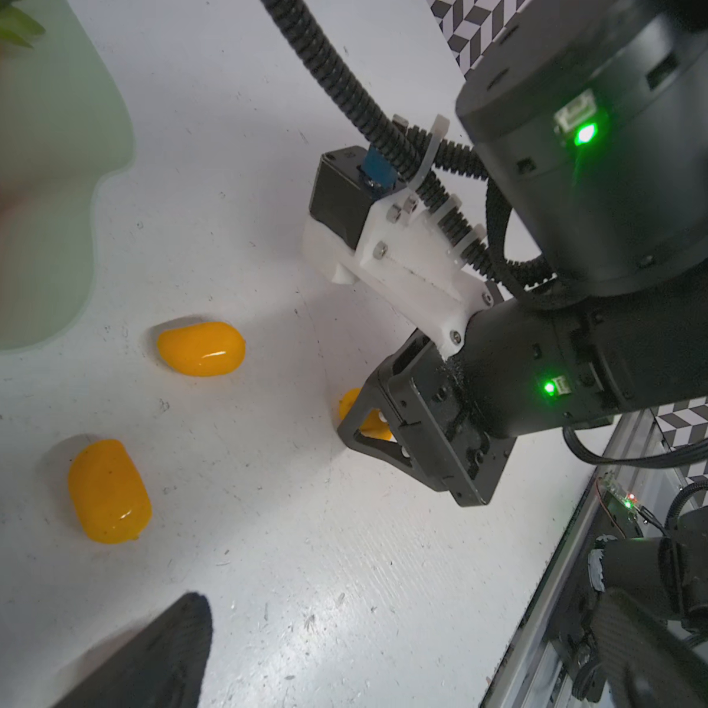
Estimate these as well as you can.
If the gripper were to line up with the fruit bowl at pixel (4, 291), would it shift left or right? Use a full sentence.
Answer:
To bring the tool in line with the fruit bowl at pixel (4, 291), nudge it left.
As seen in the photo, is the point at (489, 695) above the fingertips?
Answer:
No.
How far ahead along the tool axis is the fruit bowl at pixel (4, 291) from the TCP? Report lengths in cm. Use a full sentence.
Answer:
Looking down the gripper's axis, the fingertips are behind the fruit bowl at pixel (4, 291) by 6.7 centimeters.
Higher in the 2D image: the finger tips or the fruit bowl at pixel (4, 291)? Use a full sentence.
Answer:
The fruit bowl at pixel (4, 291) is higher in the 2D image.
